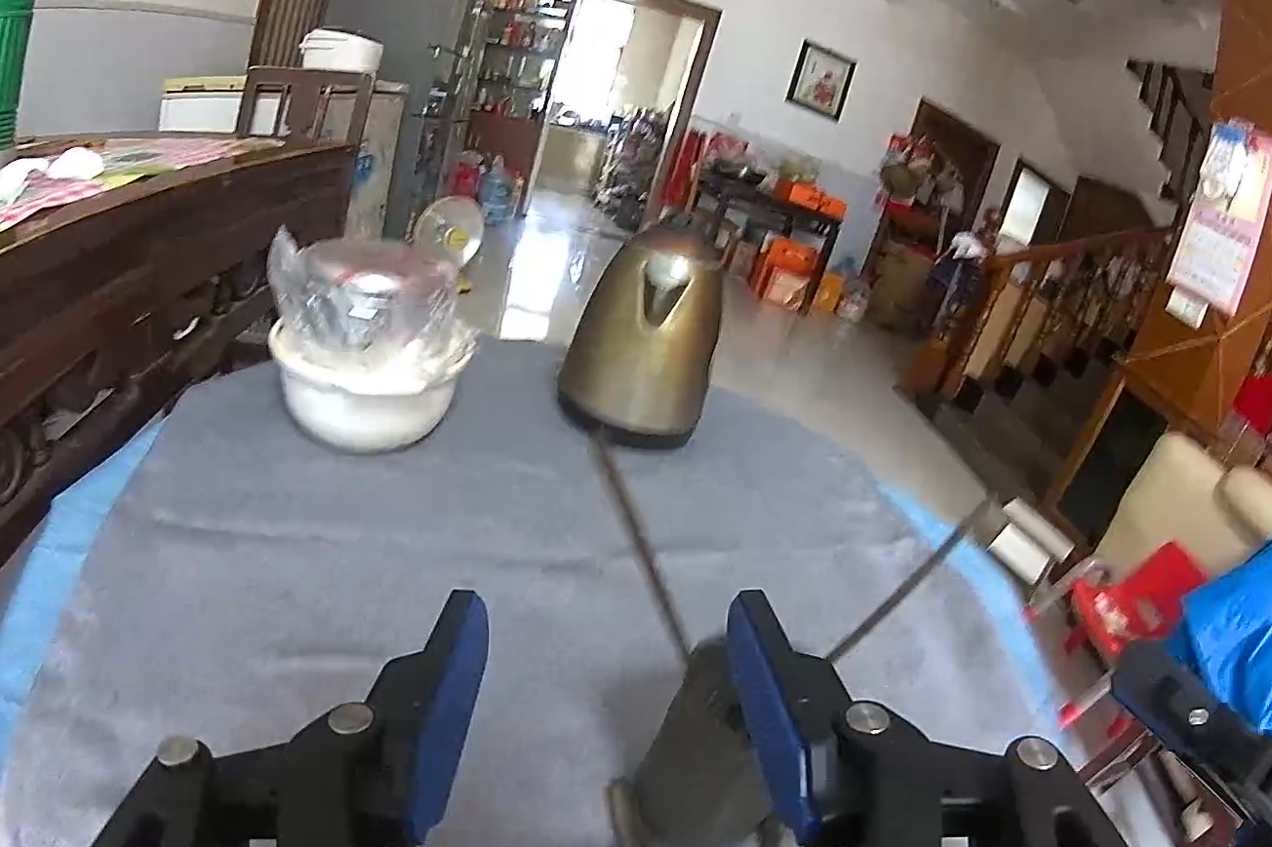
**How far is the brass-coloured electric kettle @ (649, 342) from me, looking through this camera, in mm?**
about 552 millimetres

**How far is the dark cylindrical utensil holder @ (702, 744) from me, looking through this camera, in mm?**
about 232 millimetres

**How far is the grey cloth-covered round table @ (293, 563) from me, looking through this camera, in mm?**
about 360 millimetres

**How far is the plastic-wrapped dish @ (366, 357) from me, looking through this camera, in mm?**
about 425 millimetres

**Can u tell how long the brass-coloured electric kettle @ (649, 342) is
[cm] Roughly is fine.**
about 22 centimetres

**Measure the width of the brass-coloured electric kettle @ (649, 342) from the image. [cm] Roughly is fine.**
about 14 centimetres

